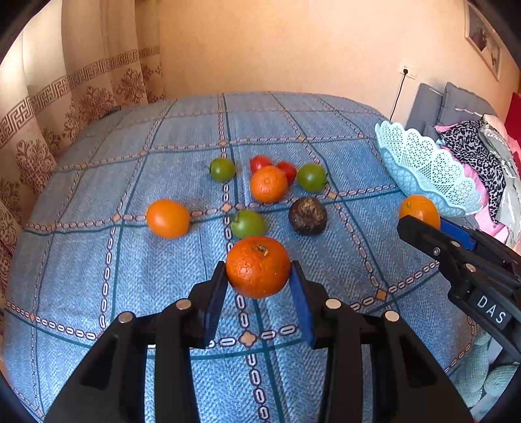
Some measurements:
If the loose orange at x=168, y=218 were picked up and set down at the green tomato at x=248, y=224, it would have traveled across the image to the right.
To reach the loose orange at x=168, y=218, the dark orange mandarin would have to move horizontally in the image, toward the left.
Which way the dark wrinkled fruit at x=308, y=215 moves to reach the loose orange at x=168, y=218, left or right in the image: left.
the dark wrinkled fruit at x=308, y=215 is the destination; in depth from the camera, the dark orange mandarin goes farther
